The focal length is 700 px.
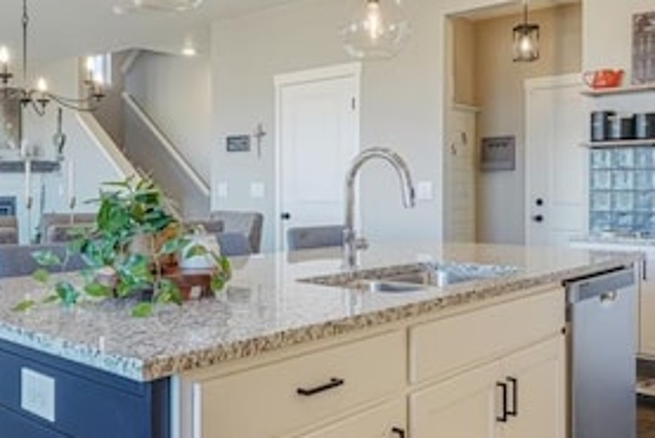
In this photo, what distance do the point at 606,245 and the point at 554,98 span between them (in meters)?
1.76

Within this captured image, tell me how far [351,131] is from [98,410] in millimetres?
4320

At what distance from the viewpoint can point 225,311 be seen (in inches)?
60.7

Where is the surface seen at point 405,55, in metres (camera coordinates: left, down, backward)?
(-0.57, -1.20, -5.06)

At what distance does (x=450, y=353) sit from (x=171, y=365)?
2.79 ft

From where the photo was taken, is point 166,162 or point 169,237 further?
point 166,162

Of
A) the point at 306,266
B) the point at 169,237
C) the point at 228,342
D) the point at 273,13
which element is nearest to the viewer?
the point at 228,342

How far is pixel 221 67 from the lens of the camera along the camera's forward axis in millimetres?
6372

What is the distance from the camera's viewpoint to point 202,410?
118 cm

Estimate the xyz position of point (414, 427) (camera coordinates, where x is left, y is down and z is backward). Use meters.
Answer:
(-0.20, 0.47, -1.64)

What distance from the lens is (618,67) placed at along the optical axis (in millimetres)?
3999

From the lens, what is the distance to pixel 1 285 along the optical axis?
190 cm

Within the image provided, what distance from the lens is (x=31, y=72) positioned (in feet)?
30.2

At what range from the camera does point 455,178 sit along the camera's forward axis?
510 centimetres

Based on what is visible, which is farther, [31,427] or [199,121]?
[199,121]

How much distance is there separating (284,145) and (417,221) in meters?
1.43

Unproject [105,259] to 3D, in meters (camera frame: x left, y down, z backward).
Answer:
(0.51, 0.09, -1.63)

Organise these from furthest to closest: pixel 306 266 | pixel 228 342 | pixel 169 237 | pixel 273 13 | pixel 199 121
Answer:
1. pixel 199 121
2. pixel 273 13
3. pixel 306 266
4. pixel 169 237
5. pixel 228 342

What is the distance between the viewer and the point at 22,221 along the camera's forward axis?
9.04 metres

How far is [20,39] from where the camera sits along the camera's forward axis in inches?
292

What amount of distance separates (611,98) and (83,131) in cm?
645

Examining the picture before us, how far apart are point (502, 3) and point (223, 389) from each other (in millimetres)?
3981
